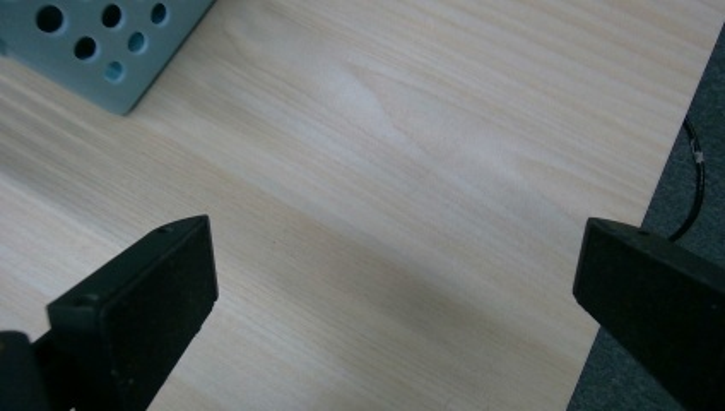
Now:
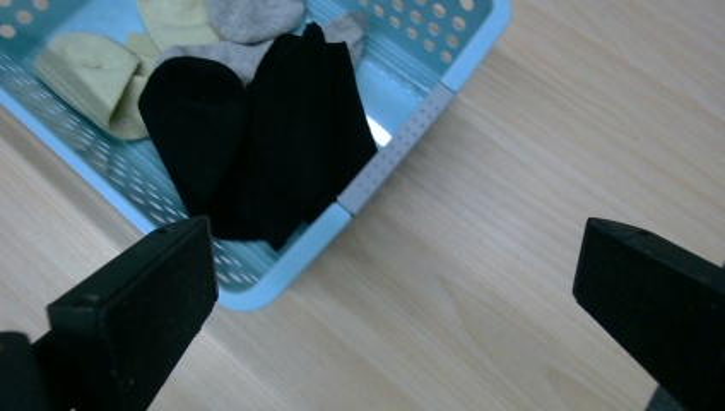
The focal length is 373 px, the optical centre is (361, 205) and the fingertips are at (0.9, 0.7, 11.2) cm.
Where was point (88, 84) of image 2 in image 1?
out of view
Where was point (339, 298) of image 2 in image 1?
[212, 116]
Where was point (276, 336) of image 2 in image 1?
[125, 179]
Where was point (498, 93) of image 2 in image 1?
out of view
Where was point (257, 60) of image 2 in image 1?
out of view
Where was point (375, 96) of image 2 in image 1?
out of view
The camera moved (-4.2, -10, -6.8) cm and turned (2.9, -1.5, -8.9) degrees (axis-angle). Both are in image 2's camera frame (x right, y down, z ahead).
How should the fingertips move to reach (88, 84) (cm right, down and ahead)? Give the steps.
Same point in image 1: out of view, so can't triangulate
Depth by eye ≈ 25.7 cm
Right of the camera ≈ -19.1 cm
Down from the camera ≈ -8.4 cm
Offset = (right, down, depth) - fingertips = (-19.1, -8.4, 25.7) - (0.9, 0.7, 11.2) = (-20.0, -9.1, 14.5) cm
Between the fingers? no
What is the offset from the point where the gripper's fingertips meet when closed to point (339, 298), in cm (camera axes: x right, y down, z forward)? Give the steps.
Same point in image 1: (212, 116)
Lens distortion: small
With the camera's turn undone = (212, 116) rotated by (-2.9, 1.5, 8.9) degrees = (239, 116)
Parallax in y = 116 - 298 = -182 px
Pixels from centre = 116 - 205 = -89 px
Depth = (focal length × move down - pixels from centre × move ahead) / parallax = (373 × (-10) - (-89) × (-6.8)) / (-182) = (-3730 - 605.2) / (-182) = -4335.2 / (-182) = 23.8 cm
Right of the camera = (x - centre x) × depth / focal length = (339 - 361) × 23.8 / 373 = -1.4 cm
Down from the camera = (y - centre y) × depth / focal length = (298 - 205) × 23.8 / 373 = 5.9 cm
Offset = (right, down, depth) - fingertips = (-1.4, 5.9, 23.8) - (0.9, 0.7, 11.2) = (-2.3, 5.2, 12.6) cm
Between the fingers? no
